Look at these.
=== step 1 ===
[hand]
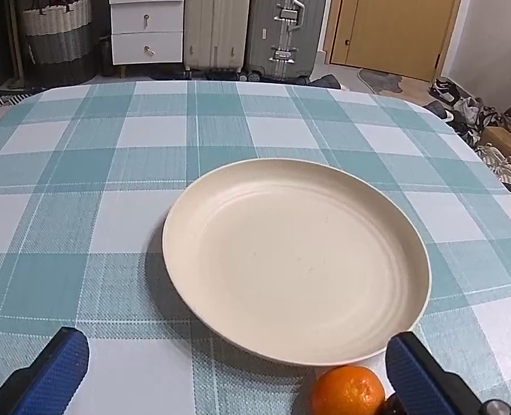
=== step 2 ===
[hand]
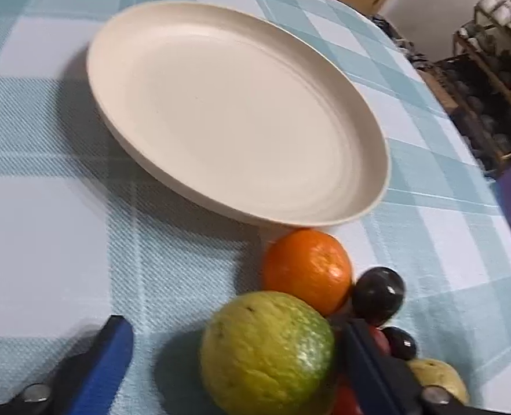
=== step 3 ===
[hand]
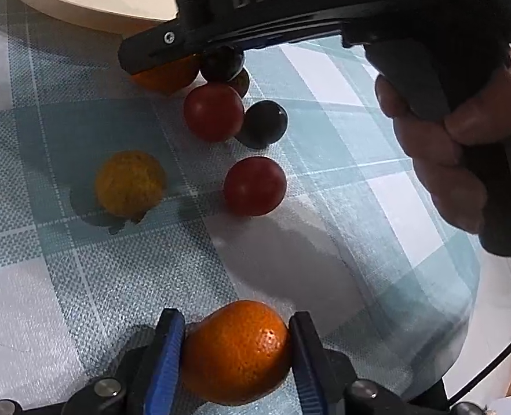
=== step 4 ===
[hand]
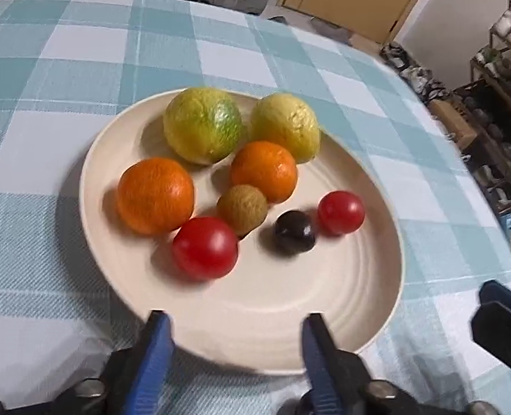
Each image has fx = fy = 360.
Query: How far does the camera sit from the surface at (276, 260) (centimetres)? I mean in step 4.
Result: Approximately 22.1 cm
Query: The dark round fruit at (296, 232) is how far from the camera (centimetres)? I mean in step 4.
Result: Approximately 21.5 cm
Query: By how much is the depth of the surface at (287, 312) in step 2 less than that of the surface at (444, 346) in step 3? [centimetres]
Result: 12.7 cm
